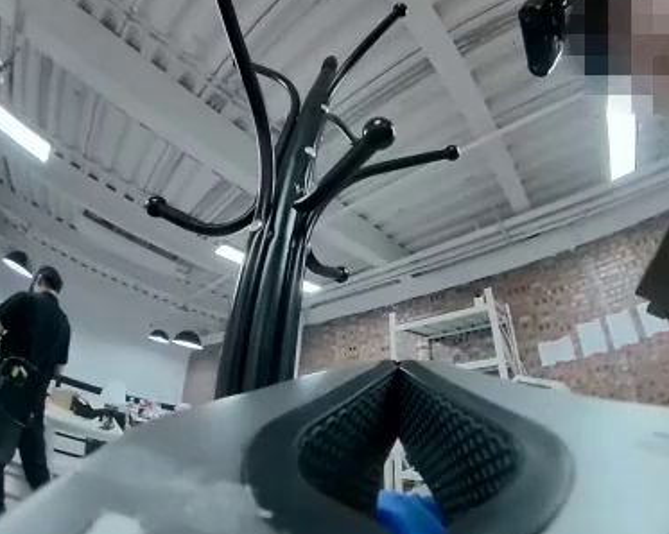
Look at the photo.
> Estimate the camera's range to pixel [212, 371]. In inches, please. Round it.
Pixel [212, 371] sits 181 inches from the camera.
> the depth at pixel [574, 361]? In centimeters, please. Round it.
Pixel [574, 361] has a depth from the camera of 172 centimeters.
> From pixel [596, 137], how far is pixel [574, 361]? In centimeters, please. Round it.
distance from pixel [596, 137] to pixel [574, 361] is roughly 199 centimeters
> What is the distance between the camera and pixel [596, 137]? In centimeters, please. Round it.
Pixel [596, 137] has a depth from the camera of 143 centimeters.
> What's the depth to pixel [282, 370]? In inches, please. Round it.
Pixel [282, 370] sits 8 inches from the camera.
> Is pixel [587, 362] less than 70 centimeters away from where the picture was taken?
No.
